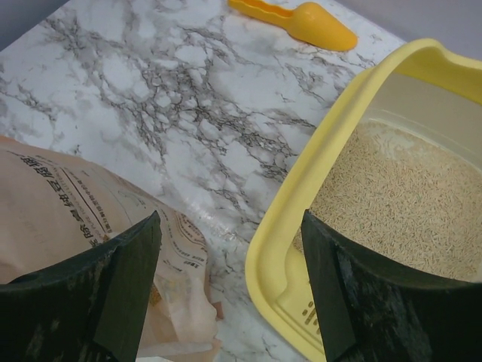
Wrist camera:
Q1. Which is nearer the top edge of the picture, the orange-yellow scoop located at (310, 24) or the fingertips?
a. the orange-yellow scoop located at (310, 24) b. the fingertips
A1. a

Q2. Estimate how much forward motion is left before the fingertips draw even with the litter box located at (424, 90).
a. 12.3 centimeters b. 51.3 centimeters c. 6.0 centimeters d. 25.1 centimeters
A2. d

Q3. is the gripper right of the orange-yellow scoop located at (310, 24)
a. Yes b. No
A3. b

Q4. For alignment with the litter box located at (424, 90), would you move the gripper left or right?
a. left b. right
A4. b

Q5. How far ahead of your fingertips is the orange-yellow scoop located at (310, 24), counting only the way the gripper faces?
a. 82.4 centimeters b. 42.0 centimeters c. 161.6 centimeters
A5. b

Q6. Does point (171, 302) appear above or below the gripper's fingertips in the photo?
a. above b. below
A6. b

